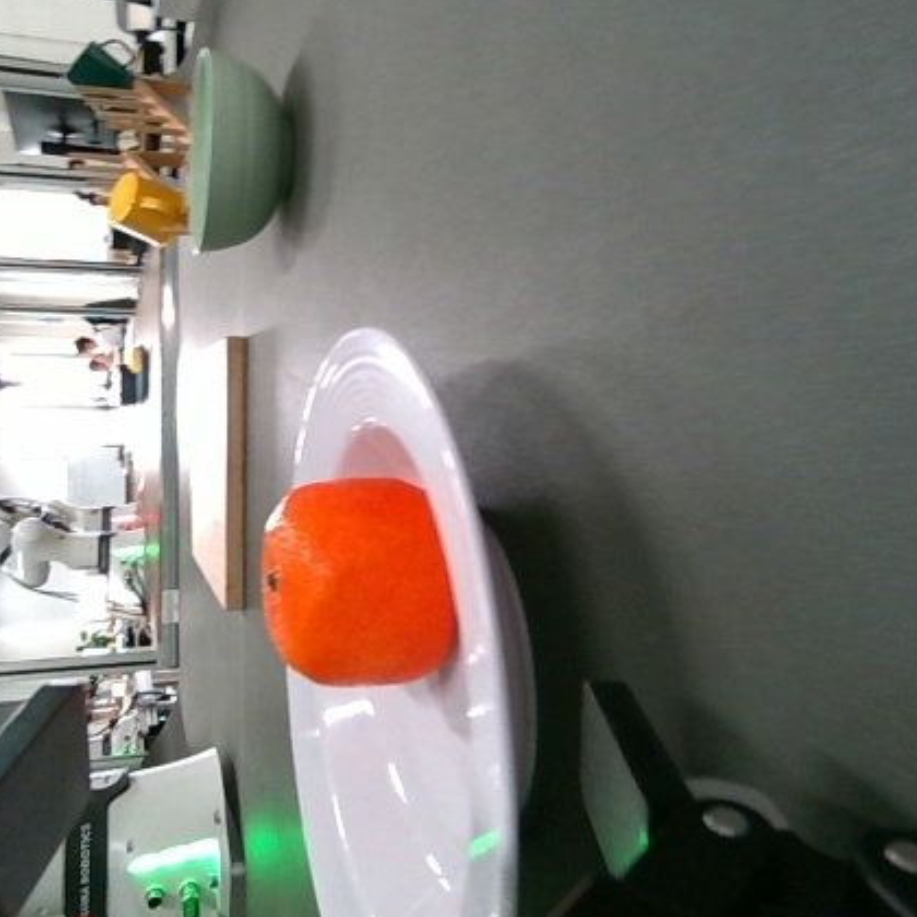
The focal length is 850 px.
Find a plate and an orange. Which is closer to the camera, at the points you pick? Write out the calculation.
Plate: at (415, 769), depth ≈ 28.5 cm
Orange: at (356, 584), depth ≈ 24.3 cm
Compare the depths: 24.3 < 28.5
Closer: orange
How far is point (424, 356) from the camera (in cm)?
31.1
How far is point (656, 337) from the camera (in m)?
0.179
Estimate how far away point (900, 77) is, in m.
0.123
